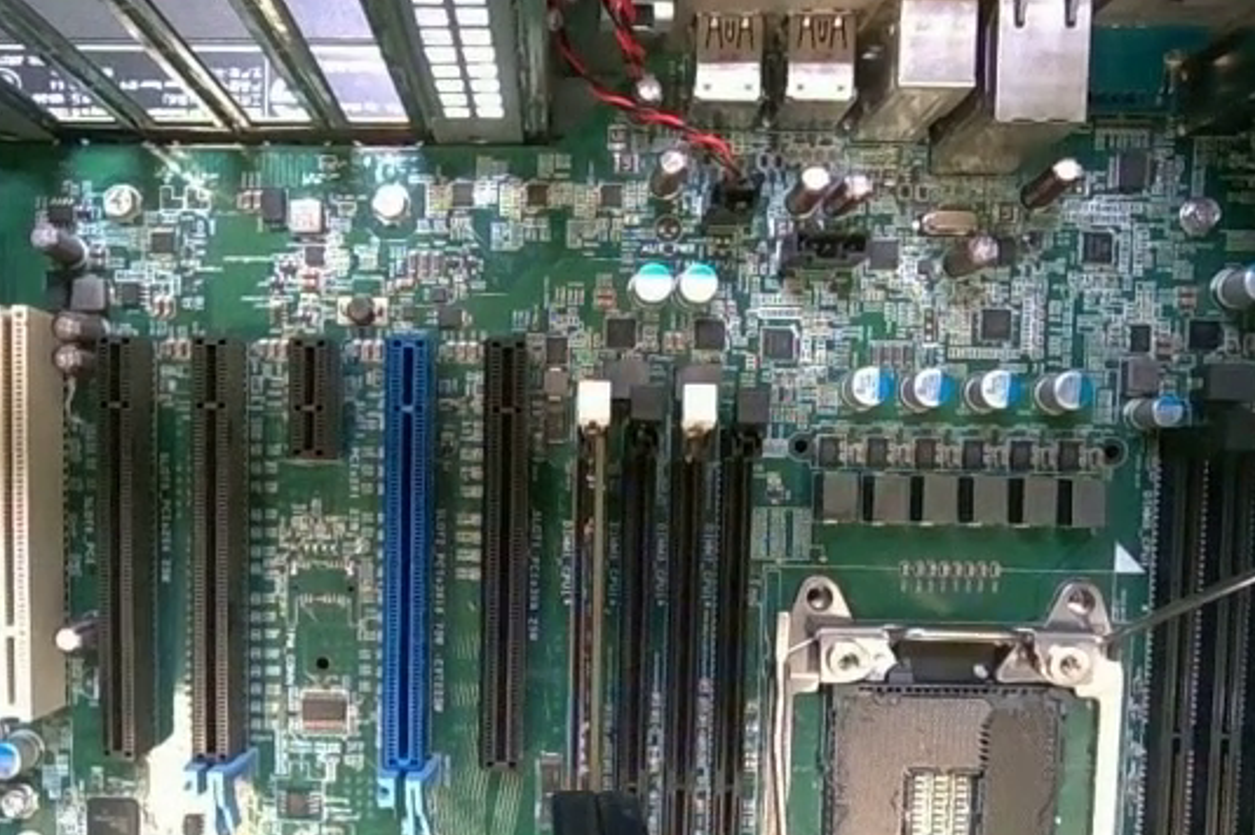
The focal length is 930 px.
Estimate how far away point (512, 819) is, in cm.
20.3
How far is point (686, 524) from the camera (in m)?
0.196
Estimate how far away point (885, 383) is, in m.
0.191
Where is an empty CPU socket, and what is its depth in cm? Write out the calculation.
Pixel: (944, 798)
Edges: (828, 804), (1053, 814)
Size in the image = √((1053 − 828)² + (814 − 804)²) = 225 px
Actual size ≈ 4.9 cm
Depth = focal length × actual size ÷ size in the image = 930 × 4.9 ÷ 225 = 20.3 cm
